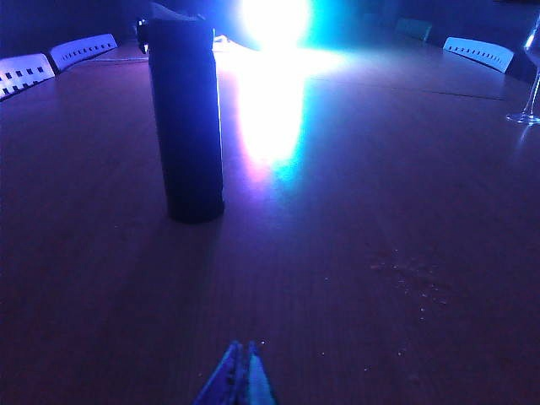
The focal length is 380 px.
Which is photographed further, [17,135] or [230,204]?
[17,135]

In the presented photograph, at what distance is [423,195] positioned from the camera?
1.635 feet

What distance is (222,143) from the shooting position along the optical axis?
0.67 metres

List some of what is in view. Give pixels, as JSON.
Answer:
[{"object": "stemmed glass", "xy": [529, 118]}]

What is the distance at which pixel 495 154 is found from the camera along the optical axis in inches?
24.49

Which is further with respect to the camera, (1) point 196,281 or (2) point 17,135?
(2) point 17,135

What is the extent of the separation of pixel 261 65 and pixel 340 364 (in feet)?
4.04

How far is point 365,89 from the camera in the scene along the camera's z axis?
1034 millimetres

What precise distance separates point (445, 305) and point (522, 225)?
7.32 inches

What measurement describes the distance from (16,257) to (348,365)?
0.33 meters

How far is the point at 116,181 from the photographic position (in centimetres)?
52.7

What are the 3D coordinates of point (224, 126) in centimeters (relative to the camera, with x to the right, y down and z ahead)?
(-9.9, -14.5, 74.6)

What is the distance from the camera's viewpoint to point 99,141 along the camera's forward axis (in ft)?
2.20

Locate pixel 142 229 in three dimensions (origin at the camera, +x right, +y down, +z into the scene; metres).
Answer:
(-0.146, 0.031, 0.422)

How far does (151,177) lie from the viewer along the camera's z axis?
54.2 centimetres

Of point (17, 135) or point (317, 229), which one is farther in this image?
point (17, 135)

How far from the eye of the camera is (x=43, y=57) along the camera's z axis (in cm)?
112.2

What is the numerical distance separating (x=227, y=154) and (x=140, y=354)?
387 mm
